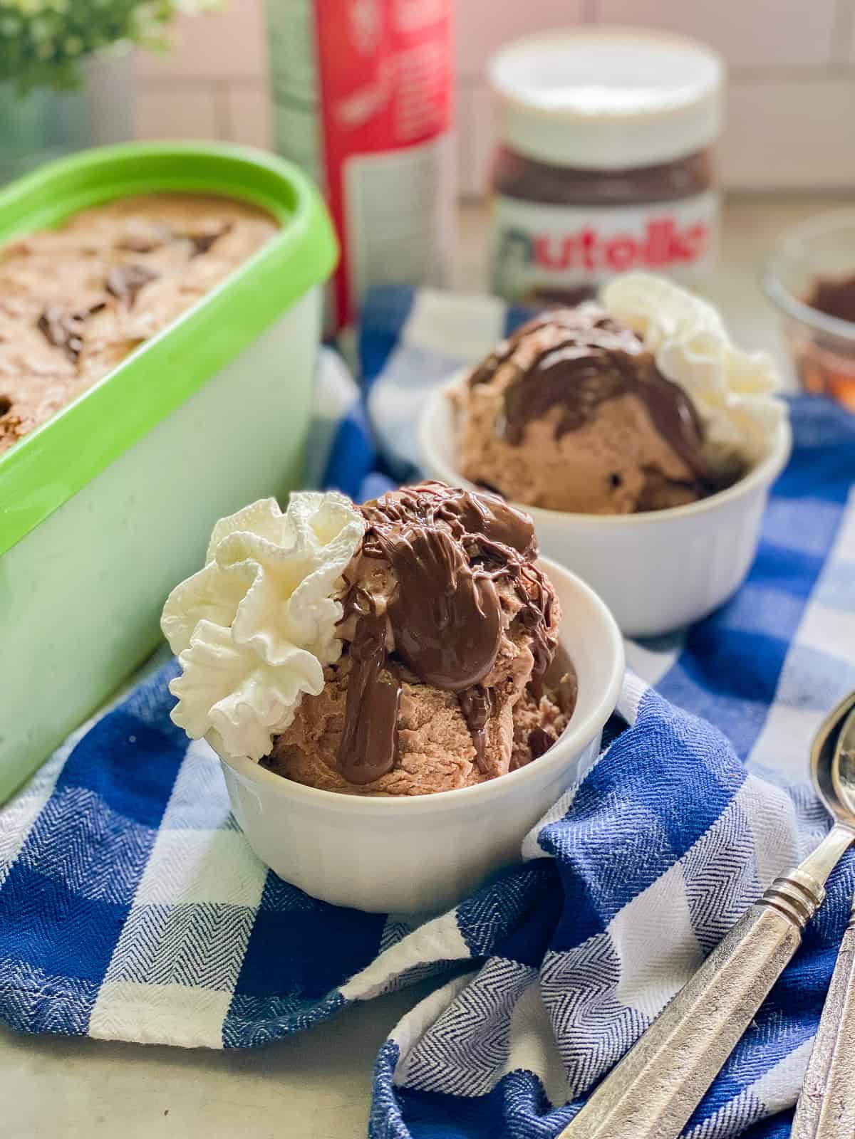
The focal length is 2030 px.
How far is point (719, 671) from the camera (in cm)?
52.1
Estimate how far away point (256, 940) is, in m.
0.439
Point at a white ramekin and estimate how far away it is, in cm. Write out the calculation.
Pixel: (440, 823)
Edges: (286, 880), (621, 679)
Size in the image = √((621 - 286)² + (880 - 679)²) = 391 px
Physical size ≈ 8.3 cm
Depth = focal length · physical size / size in the image = 2030 · 8.3 / 391 = 43.1 cm
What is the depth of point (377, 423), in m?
0.609
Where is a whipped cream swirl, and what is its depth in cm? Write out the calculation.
Pixel: (261, 618)
Edges: (209, 739), (313, 493)
Size in the image = √((313 - 209)² + (739 - 493)²) = 267 px
Physical size ≈ 5.6 cm
Depth = focal length · physical size / size in the image = 2030 · 5.6 / 267 = 42.6 cm
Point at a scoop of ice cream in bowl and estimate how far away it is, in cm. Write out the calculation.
Pixel: (391, 687)
Edges: (172, 591), (583, 772)
Size in the image = √((583 - 172)² + (772 - 591)²) = 449 px
Physical size ≈ 9.5 cm
Depth = focal length · physical size / size in the image = 2030 · 9.5 / 449 = 43.0 cm
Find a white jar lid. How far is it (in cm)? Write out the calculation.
Pixel: (608, 98)
Edges: (499, 94), (719, 98)
Size in the image = √((719 - 499)² + (98 - 94)²) = 220 px
Physical size ≈ 6.9 cm
Depth = focal length · physical size / size in the image = 2030 · 6.9 / 220 = 63.7 cm
